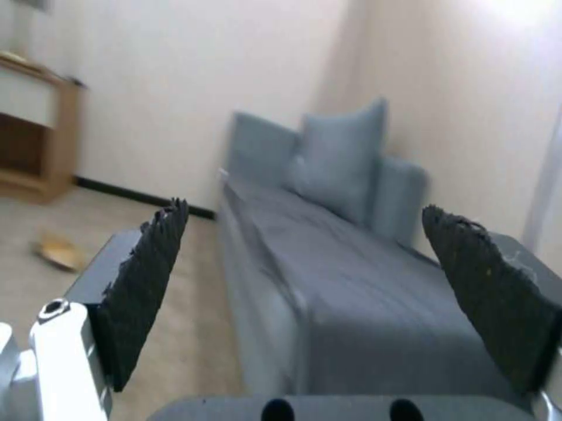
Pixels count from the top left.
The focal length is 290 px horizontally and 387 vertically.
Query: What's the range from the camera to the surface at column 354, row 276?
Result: 0.67 m
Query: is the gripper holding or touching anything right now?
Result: no, the gripper is open and there's nothing between its fingers.
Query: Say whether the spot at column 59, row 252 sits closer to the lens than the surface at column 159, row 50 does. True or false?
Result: True
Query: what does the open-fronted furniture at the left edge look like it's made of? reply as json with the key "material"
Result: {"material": "wood"}
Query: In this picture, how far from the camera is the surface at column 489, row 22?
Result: 1.07 m
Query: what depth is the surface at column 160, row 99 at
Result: 1.74 m
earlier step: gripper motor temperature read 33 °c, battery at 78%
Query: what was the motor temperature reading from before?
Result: the gripper motor temperature was 33 °c.
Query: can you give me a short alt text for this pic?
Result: a blurry view from between two gripper fingers of a grey sofa with a cushion in a room with pale walls.
